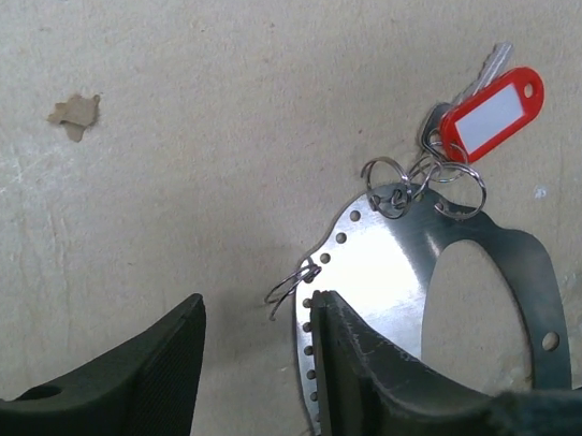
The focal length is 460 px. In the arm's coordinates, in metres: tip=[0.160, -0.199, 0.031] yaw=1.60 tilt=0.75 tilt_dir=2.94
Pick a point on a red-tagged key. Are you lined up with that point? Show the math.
Red-tagged key: pixel (493, 116)
Spot straight below the gripper: (254, 279)
Gap right in the image ≈ 0.093 m
Gap up in the image ≈ 0.061 m
Image right, in the arm's axes = (cos(yaw), sin(yaw)) = (cos(1.60), sin(1.60)) = (-0.029, 1.000)
Image up, in the arm's axes = (-sin(yaw), cos(yaw)) = (-1.000, -0.029)
Move = gap right × image right + gap up × image up = 0.093 × (-0.029, 1.000) + 0.061 × (-1.000, -0.029) = (-0.064, 0.091) m
Target = tip + move = (0.160, -0.199) + (-0.064, 0.091) = (0.096, -0.108) m
Distance to move = √((-0.064)² + 0.091²) = 0.111 m
Lined up (within 0.02 m)? 0.111 ≥ 0.02, so no
